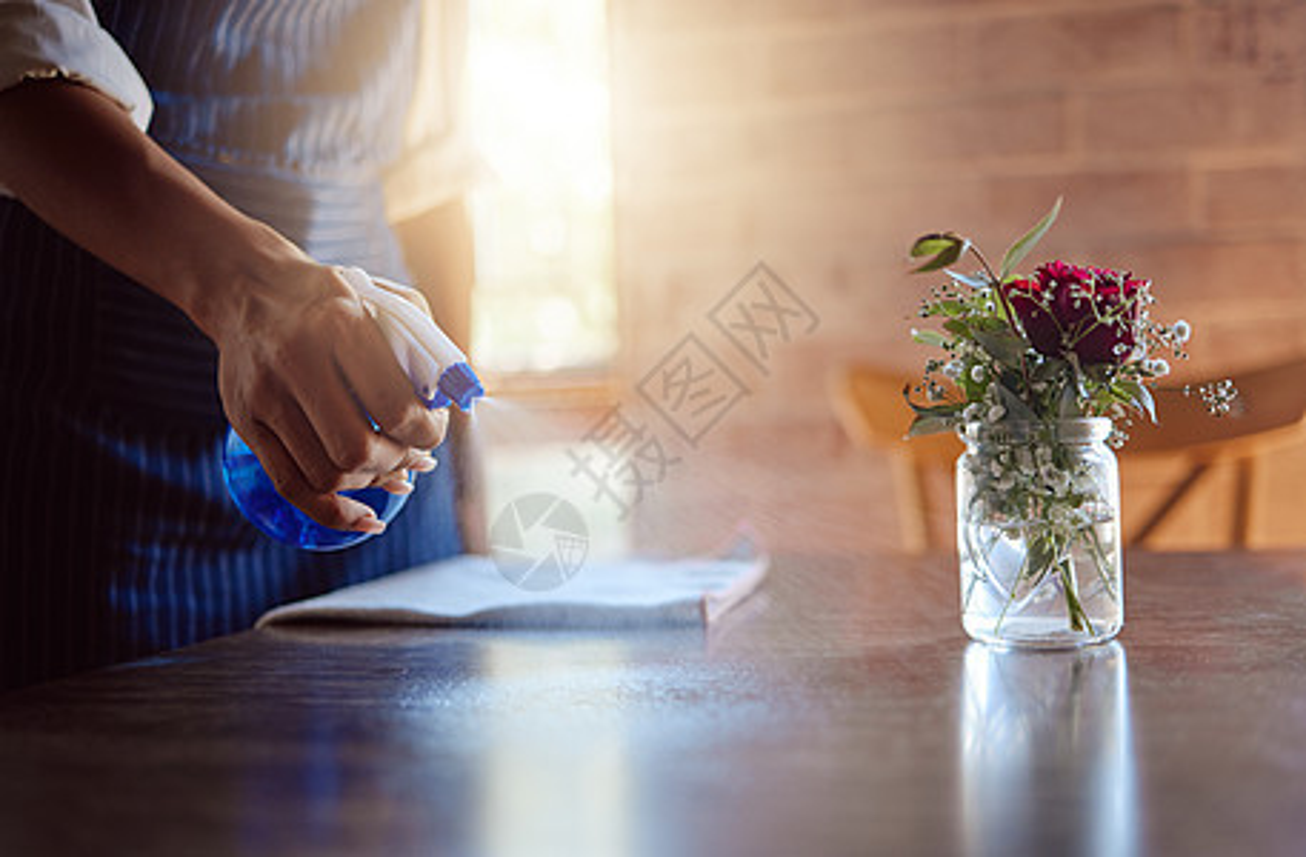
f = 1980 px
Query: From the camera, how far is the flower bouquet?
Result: 1.100 metres
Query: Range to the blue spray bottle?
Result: 1.035 metres
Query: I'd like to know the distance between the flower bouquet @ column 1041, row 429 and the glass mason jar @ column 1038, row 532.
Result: 0.058 metres
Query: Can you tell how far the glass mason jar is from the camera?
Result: 1.107 metres
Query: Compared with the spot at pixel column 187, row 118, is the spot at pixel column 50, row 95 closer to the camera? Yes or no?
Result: yes
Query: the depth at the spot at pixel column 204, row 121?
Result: 1.370 metres
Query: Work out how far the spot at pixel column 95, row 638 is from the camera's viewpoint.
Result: 1.300 metres
